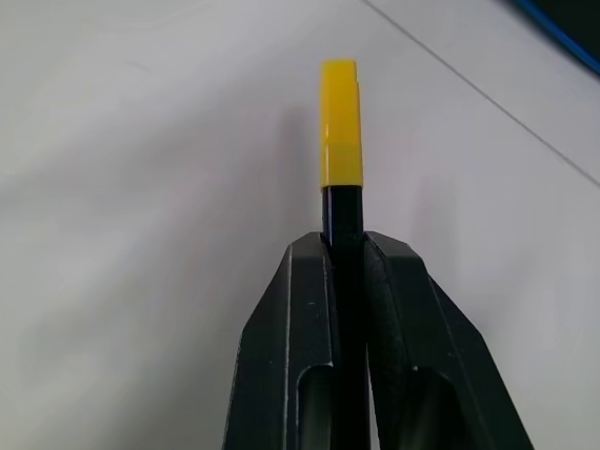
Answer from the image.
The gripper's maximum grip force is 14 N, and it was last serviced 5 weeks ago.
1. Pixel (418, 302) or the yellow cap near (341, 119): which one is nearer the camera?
pixel (418, 302)
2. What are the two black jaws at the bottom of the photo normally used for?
Gripping and holding objects
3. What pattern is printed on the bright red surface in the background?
The surface is white, with no printed pattern.
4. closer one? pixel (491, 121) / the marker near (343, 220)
marker near (343, 220)
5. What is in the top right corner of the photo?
It is part of a dark object with a blue edge.
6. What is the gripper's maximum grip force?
The gripper's maximum grip force is 14 N.
